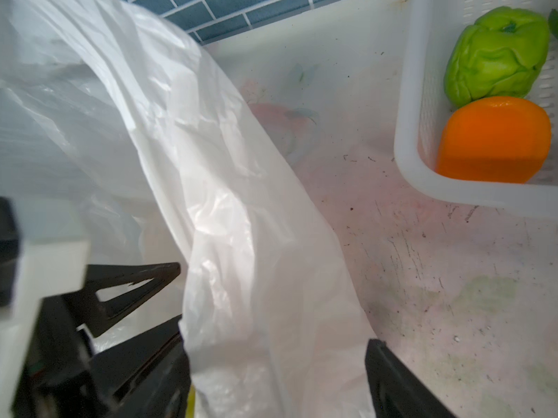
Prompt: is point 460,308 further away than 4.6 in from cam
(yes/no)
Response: Yes

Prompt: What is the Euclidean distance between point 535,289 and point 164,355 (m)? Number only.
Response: 0.282

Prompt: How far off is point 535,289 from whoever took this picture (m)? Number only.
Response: 0.194

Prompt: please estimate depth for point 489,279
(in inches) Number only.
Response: 8.2

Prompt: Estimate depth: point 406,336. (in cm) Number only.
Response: 21.8

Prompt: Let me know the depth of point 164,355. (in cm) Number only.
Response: 12.3

